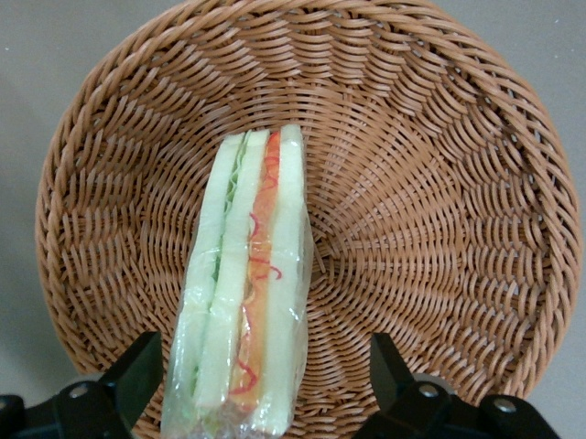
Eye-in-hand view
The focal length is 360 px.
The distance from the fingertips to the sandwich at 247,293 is 3.0 cm.
